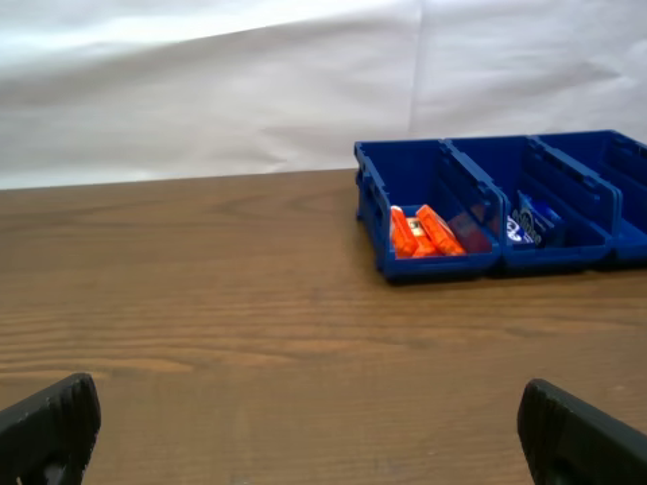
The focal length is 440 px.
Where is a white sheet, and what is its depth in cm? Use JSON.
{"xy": [55, 92], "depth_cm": 53.4}
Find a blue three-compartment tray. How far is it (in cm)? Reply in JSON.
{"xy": [639, 204], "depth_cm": 44.3}
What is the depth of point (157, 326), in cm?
35.8
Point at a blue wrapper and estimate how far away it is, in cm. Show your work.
Location: (541, 222)
Endpoints: (527, 232), (550, 209)
Apparent size = sqrt((550 - 527)^2 + (232 - 209)^2) = 33 px
True size: about 3.0 cm
Distance from the camera = focal length * true size / apparent size = 440 * 3.0 / 33 = 40.0 cm
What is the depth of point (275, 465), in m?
0.255
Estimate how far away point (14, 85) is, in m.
0.527
